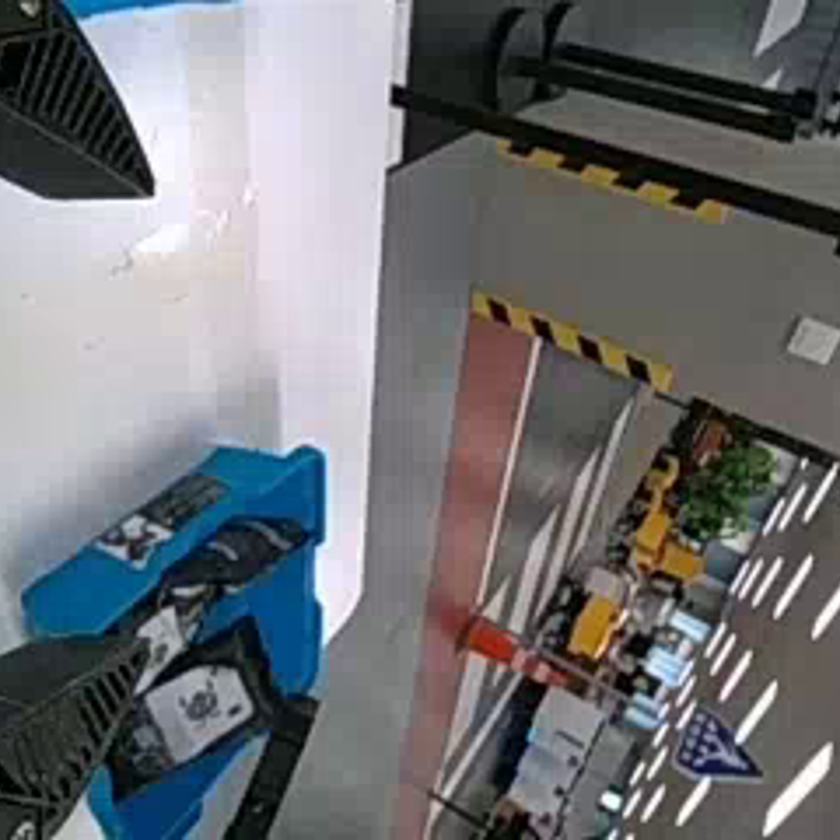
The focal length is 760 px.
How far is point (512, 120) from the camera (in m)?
1.66
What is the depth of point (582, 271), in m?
2.60
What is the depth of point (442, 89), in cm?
213.5
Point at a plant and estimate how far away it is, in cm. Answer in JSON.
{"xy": [733, 477], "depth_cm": 1083.9}
